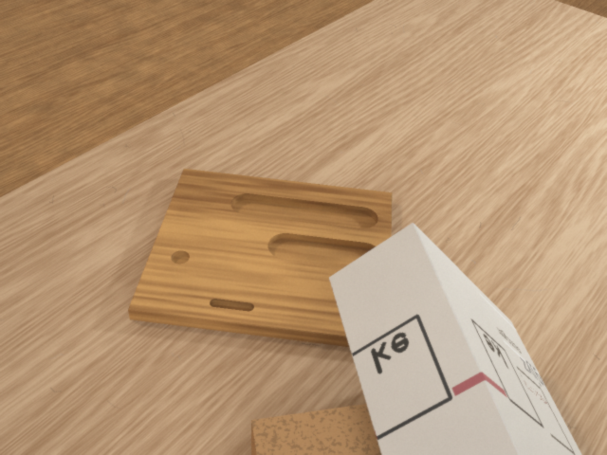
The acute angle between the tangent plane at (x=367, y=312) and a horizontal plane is 41 degrees.
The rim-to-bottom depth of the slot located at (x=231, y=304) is 0.006 m.
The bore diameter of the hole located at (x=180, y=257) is 0.012 m.
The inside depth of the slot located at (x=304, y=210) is 0.007 m.
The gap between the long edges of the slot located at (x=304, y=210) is 0.022 m.
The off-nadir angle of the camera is 47 degrees.
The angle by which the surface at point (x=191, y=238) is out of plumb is 90 degrees.
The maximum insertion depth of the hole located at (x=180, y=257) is 0.004 m.
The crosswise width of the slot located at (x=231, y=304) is 0.007 m.
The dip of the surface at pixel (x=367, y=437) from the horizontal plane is 0 degrees.
